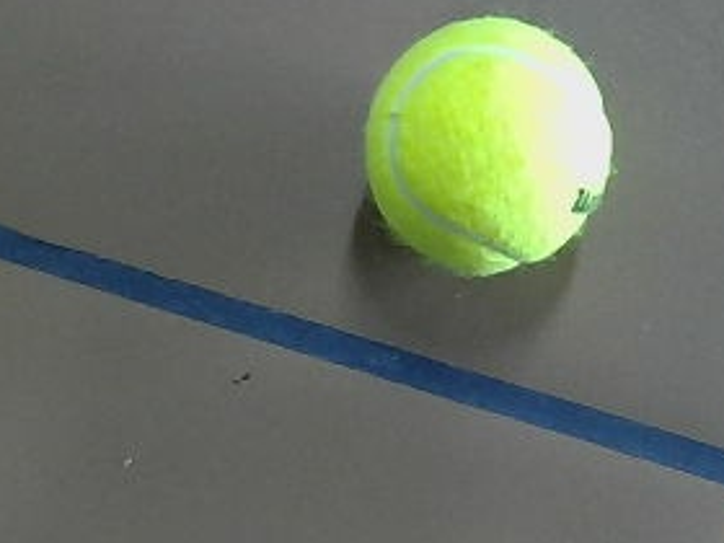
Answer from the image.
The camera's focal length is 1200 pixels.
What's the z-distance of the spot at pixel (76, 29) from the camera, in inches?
about 15.3 inches
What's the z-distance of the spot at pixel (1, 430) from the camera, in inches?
about 14.5 inches
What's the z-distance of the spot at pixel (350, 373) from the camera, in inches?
about 14.2 inches
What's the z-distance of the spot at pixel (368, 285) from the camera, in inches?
about 14.4 inches
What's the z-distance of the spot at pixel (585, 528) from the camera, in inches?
about 13.6 inches
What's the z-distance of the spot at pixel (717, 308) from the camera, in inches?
about 13.9 inches
